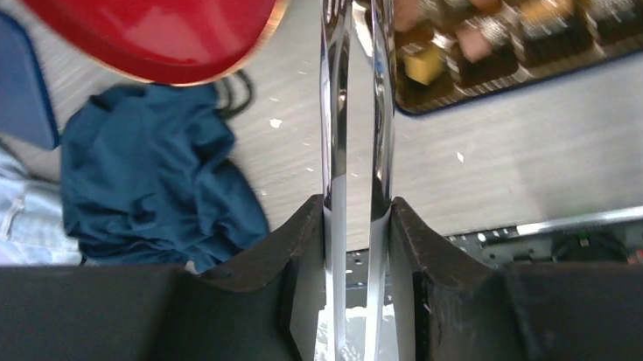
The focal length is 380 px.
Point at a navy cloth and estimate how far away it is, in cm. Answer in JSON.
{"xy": [162, 207], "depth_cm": 42.3}
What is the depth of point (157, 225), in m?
0.430
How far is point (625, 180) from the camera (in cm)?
32.8
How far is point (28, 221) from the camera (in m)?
0.523
